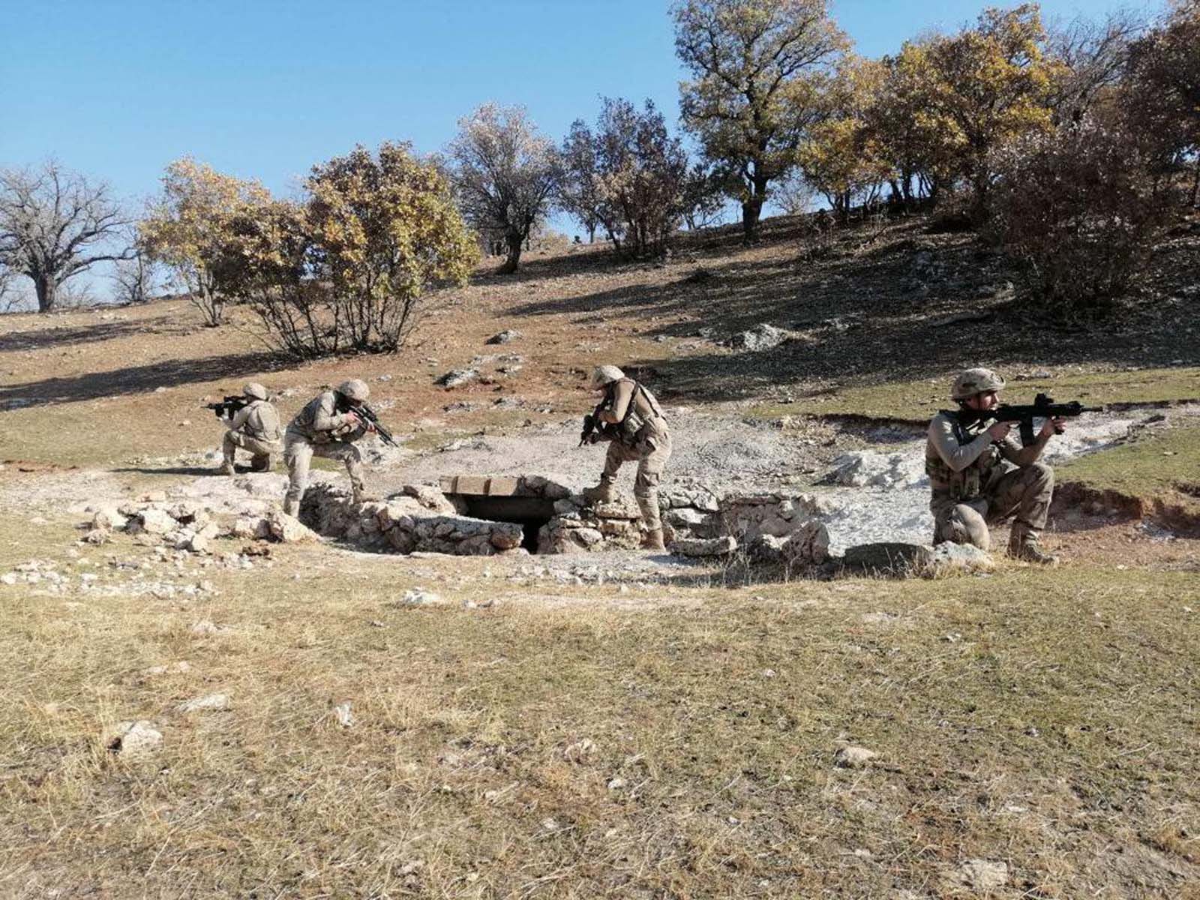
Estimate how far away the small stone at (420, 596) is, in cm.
570.3
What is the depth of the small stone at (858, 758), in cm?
326.4
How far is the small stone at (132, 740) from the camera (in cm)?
350.0
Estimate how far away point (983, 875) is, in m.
2.592
